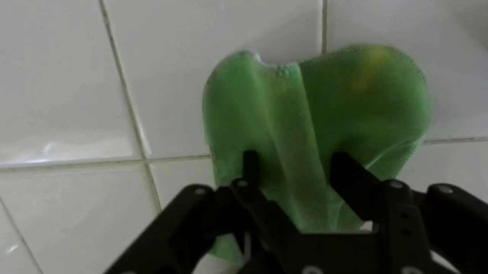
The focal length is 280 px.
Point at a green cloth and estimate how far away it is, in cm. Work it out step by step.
Pixel: (341, 102)
Endpoints: (209, 146), (424, 134)
Size in pixels = √((424 - 209)² + (146 - 134)²) = 215 px
Physical size ≈ 11.9 cm
Distance from the camera = focal length × physical size / size in pixels = 280 × 11.9 / 215 = 15.5 cm
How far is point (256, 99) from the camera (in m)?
0.145
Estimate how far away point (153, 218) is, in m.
0.198
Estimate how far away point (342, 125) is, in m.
0.150
